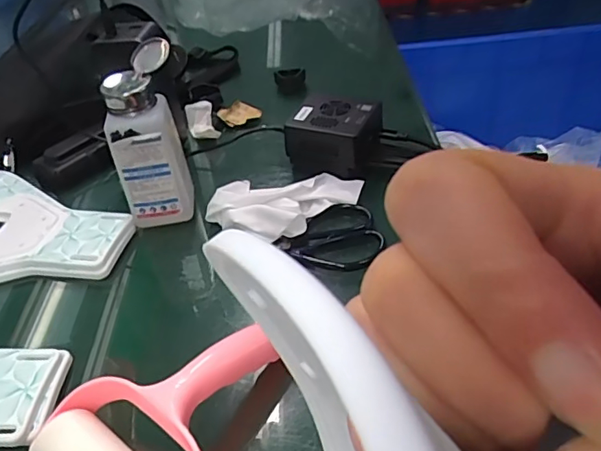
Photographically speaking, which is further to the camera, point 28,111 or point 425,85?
point 425,85

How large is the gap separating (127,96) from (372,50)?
1.002 metres

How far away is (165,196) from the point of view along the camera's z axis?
455mm

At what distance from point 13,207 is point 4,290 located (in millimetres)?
99

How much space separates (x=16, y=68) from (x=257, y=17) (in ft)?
2.265

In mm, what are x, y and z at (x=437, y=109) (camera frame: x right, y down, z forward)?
(238, -200, 929)

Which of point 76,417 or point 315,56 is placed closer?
point 76,417

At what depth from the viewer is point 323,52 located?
1.283m

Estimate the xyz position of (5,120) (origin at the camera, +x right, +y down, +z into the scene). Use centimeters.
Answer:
(-35.6, -12.5, 62.4)

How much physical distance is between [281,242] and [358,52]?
973 millimetres

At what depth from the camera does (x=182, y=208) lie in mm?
465

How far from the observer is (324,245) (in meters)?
0.436

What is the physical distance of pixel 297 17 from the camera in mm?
1240

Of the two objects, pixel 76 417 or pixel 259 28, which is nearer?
pixel 76 417

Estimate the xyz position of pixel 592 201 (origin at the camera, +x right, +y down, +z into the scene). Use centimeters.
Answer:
(5.3, -0.4, 9.6)

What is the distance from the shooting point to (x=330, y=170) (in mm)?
506

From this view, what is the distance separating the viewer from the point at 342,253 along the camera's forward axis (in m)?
0.431

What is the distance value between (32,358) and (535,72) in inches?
33.64

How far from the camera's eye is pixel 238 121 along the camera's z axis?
0.619m

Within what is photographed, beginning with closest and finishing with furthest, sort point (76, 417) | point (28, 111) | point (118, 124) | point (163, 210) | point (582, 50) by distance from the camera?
point (76, 417) < point (118, 124) < point (163, 210) < point (28, 111) < point (582, 50)

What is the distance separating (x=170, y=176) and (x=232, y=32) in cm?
82.6

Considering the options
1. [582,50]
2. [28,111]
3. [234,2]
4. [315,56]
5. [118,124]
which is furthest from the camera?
[315,56]

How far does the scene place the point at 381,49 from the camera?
4.325 ft
